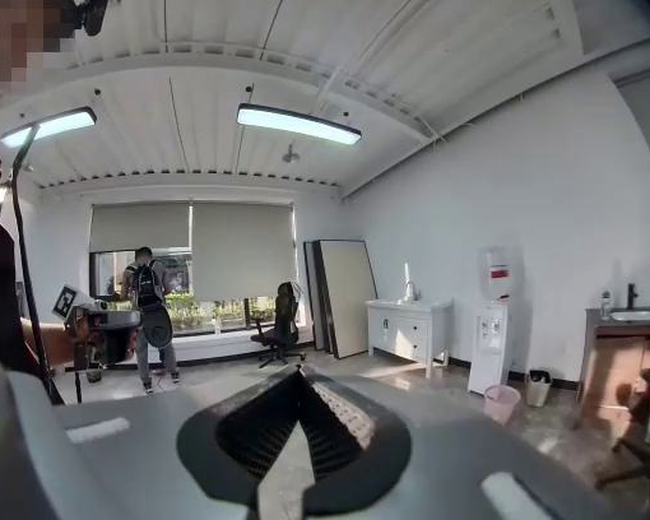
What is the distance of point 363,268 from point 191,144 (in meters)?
3.179

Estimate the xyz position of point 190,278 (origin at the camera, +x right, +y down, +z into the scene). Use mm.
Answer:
(-2136, 284, 2610)

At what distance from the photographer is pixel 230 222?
117.29 inches

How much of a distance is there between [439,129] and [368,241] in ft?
6.717

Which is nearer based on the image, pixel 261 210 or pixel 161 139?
pixel 161 139

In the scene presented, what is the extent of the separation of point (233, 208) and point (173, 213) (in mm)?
1021

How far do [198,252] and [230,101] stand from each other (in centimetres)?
222.0

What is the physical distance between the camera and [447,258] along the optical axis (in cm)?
220.6

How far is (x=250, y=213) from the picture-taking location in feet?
10.396

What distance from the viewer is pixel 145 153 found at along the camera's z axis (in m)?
1.706

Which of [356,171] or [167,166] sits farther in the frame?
[356,171]

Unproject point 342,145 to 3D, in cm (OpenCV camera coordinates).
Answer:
(26.4, -159.8, 248.6)

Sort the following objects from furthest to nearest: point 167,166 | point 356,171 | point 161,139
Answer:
1. point 356,171
2. point 167,166
3. point 161,139

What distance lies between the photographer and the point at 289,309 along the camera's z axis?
243.1 centimetres

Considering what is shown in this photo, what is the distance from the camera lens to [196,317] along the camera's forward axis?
8.549 ft

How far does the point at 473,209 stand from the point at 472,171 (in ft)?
1.488

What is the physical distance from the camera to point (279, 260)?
333.6cm

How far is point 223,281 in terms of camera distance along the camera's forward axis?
282.5 cm

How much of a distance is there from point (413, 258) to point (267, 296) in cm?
241.2

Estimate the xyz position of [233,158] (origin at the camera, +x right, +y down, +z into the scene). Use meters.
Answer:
(-1.284, -1.485, 2.406)

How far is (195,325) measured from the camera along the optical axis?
2.580 metres

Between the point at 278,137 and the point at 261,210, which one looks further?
the point at 261,210

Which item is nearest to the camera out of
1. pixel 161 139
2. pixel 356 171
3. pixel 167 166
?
pixel 161 139
